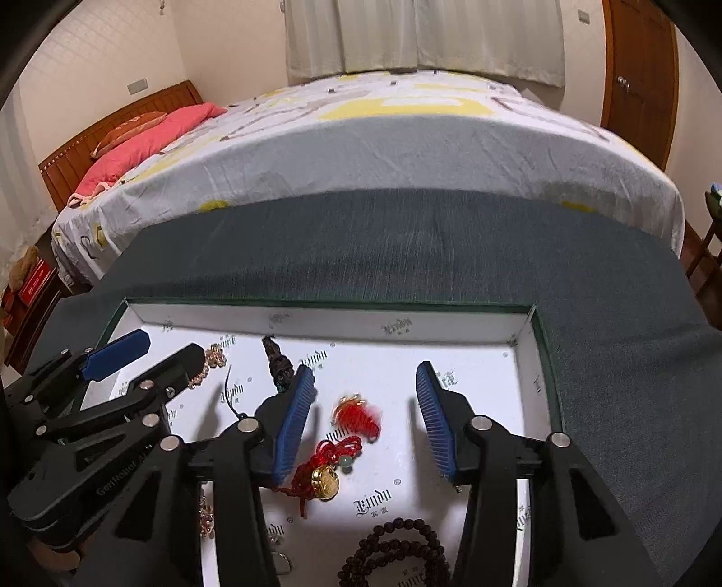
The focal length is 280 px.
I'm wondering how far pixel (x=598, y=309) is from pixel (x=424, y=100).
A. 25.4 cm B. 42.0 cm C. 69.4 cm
B
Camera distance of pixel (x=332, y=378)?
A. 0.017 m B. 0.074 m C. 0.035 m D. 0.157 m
D
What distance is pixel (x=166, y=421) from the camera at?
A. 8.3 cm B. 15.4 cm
A
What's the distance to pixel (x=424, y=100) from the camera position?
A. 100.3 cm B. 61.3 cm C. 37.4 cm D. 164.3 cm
C
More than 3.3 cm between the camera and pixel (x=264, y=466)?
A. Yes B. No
A
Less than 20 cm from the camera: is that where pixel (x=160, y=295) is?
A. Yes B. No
B
